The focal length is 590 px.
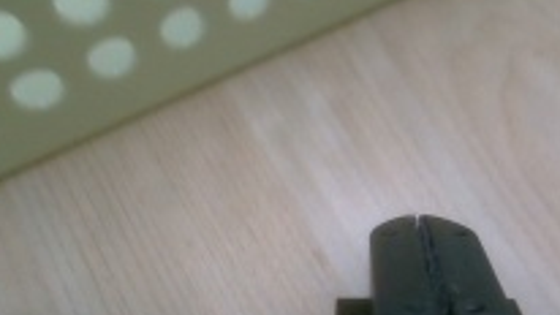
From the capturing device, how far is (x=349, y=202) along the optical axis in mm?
130

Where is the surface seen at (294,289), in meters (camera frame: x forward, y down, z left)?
(0.122, 0.028, -0.003)

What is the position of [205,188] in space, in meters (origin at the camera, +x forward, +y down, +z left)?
(0.135, 0.007, 0.016)

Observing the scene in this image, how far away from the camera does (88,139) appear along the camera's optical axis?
0.469ft

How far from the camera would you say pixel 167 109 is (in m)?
0.15

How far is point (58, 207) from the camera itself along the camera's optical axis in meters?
0.14

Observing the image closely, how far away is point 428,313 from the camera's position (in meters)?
0.07

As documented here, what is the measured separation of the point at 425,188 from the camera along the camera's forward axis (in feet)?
0.43

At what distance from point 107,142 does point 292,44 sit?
49 mm

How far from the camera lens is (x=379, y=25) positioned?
15.3cm

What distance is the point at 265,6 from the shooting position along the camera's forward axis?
133 millimetres

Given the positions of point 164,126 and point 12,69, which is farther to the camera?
point 164,126

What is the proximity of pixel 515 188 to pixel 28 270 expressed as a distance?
0.350ft

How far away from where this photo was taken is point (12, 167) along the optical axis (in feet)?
0.44

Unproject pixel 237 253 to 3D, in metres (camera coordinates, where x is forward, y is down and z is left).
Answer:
(0.127, 0.021, 0.009)

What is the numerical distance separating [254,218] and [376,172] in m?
0.03

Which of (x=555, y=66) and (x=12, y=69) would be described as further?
(x=555, y=66)

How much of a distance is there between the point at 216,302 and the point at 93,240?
0.03 meters

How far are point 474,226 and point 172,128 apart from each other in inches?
2.86

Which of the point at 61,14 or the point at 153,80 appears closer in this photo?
the point at 61,14

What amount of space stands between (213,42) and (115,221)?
1.74 inches
